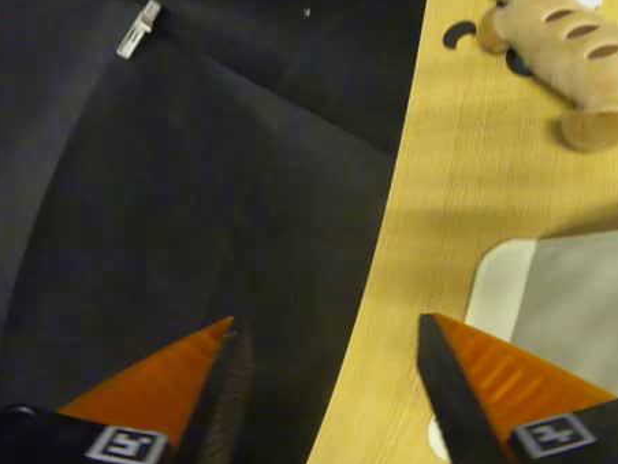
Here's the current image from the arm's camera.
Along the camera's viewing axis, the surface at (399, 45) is 64.7cm out.
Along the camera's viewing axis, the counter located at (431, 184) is 48.1cm out.
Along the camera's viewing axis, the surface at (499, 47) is 42.0cm out.
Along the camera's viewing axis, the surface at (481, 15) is 46.1cm out.
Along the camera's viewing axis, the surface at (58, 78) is 53.2cm out.
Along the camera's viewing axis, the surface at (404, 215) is 49.8cm out.
